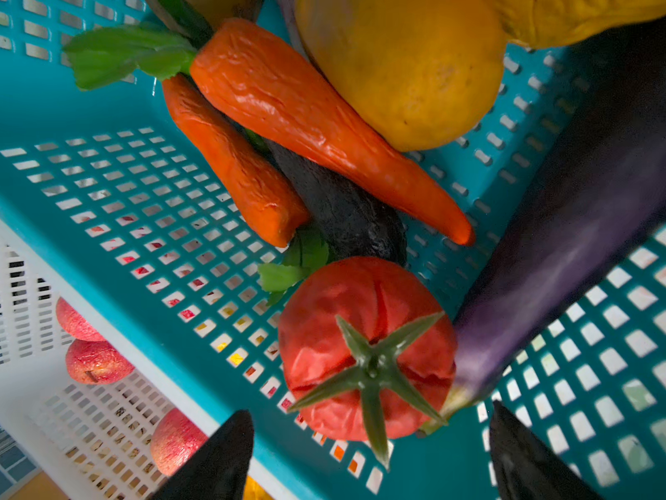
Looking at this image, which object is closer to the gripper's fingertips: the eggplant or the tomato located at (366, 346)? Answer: The tomato
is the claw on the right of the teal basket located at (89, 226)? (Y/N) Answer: Y
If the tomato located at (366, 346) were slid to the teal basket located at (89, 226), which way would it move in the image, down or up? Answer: Up
